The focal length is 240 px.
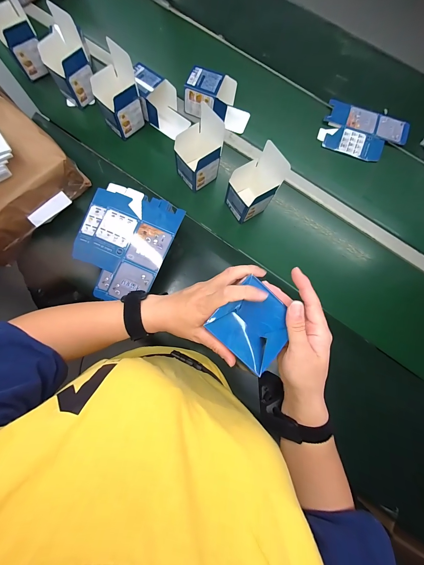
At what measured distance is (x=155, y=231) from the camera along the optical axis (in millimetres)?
494

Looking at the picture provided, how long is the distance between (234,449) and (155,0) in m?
1.145

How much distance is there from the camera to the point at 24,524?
0.135m

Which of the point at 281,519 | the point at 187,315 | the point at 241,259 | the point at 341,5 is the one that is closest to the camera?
the point at 281,519

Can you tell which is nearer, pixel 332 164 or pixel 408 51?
pixel 332 164

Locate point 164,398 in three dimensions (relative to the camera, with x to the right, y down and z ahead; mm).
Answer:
(-44, 106, 223)

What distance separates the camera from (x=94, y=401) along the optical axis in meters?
0.196

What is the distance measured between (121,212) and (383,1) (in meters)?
2.599

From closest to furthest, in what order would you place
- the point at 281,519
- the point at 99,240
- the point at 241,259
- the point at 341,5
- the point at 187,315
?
the point at 281,519, the point at 187,315, the point at 99,240, the point at 241,259, the point at 341,5

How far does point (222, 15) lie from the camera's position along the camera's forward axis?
0.712 meters

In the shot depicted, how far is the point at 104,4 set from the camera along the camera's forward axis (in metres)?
0.706

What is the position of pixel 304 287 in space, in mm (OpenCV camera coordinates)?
(104, 5, 273)

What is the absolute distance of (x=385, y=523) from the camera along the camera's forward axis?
0.776m

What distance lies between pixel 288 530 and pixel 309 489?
0.115 m

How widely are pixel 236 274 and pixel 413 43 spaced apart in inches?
106.03

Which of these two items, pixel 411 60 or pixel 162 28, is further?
pixel 411 60

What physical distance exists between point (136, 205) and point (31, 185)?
233mm

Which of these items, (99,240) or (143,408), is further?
(99,240)

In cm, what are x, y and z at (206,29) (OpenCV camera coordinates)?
(-1.8, -77.5, 69.4)

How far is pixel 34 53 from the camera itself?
1.949ft

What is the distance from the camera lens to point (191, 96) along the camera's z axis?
0.610 metres

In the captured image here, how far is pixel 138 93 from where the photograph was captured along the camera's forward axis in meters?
0.565

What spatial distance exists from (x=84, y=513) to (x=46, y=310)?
24.1 cm
